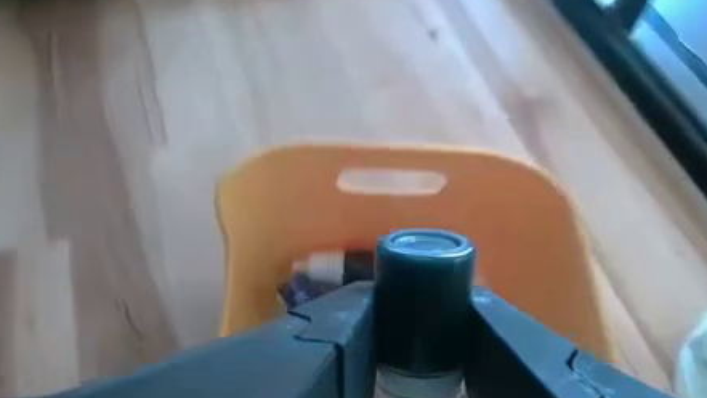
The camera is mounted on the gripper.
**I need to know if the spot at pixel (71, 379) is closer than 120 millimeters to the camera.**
Nope

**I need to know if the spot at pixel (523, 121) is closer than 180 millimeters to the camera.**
Nope

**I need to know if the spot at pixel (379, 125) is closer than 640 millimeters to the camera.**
Yep

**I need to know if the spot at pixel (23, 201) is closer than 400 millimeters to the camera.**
Yep

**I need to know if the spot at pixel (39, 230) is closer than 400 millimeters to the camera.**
Yep

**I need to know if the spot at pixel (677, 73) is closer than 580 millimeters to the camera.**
Yep

